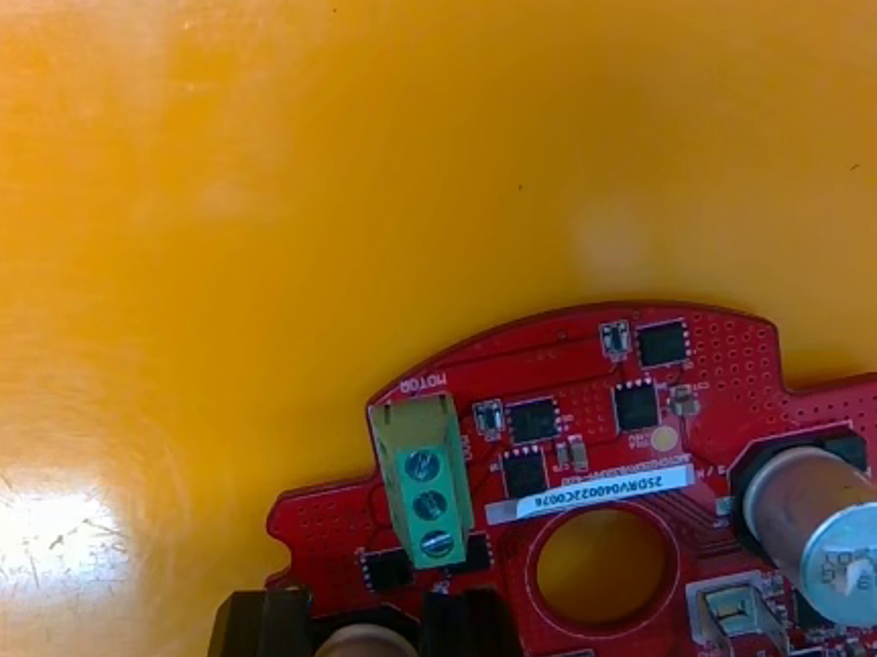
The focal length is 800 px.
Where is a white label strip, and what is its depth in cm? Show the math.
Pixel: (617, 487)
Opposite edges: (487, 512), (693, 471)
Apparent size = √((693 - 487)² + (512 - 471)²) = 210 px
Physical size ≈ 2.9 cm
Distance from the camera = focal length × physical size / apparent size = 800 × 2.9 / 210 = 11.0 cm
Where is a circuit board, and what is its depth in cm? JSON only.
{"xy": [662, 413], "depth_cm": 10.9}
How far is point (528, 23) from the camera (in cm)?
9.3
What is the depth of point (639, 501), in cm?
11.0
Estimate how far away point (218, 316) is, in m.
0.10
